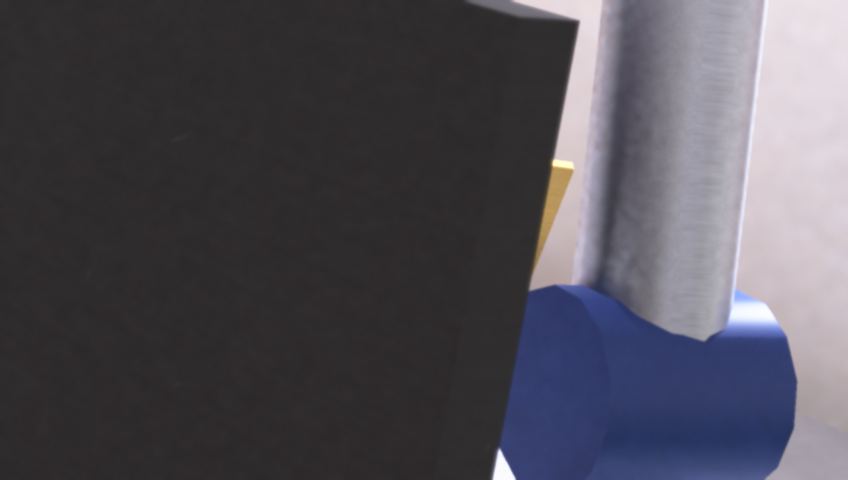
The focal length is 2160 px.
- distance between the surface at (x=617, y=356) and the surface at (x=569, y=213) (m): 1.066
- dist the surface at (x=604, y=102) to the surface at (x=656, y=366) (m): 0.106
- dist the surface at (x=586, y=77) to the surface at (x=267, y=403) (m): 1.341
- the surface at (x=569, y=213) depth estimate (m): 1.880
- farther target (the surface at (x=267, y=403), the surface at (x=656, y=366)): surface at (x=656, y=366)
